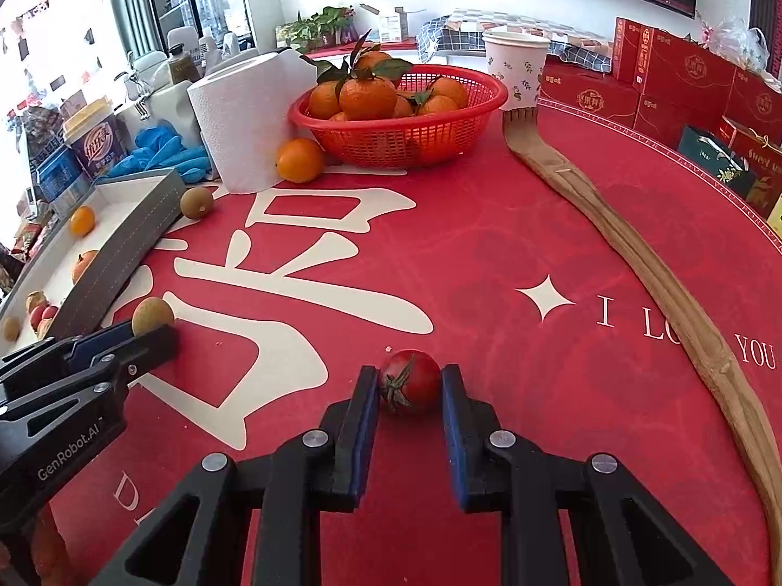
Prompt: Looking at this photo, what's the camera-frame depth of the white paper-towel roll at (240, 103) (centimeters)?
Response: 18.3

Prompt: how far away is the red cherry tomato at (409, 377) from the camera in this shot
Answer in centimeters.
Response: 10.5

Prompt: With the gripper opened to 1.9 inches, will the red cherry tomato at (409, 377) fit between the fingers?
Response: Yes.

